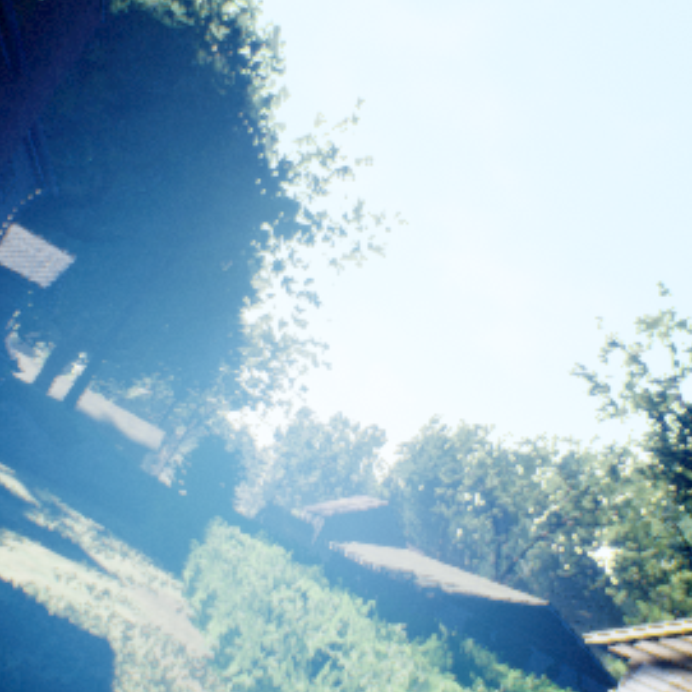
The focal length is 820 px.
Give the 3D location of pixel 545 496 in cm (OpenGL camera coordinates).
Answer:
(1634, -1253, -6748)

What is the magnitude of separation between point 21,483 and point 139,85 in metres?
27.3

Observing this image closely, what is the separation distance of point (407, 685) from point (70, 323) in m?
61.8

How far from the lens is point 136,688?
11108mm

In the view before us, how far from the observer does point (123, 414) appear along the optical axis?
79.1 meters

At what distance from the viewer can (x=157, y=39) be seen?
43.4 meters

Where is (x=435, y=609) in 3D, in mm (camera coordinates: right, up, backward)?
(4242, -12710, -39113)

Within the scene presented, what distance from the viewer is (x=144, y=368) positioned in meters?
74.9

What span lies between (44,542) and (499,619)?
2679 centimetres

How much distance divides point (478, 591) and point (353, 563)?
1403cm

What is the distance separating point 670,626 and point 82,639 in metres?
13.4

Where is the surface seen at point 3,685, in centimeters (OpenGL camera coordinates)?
(-373, -369, -872)

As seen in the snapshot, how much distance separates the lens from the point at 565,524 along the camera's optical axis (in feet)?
229

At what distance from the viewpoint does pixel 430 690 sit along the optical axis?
7971 millimetres

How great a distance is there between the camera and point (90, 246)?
2211 inches

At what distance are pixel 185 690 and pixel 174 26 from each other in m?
37.9

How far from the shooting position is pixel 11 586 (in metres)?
13.1

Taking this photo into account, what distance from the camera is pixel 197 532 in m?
28.6

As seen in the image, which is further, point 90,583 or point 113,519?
point 113,519
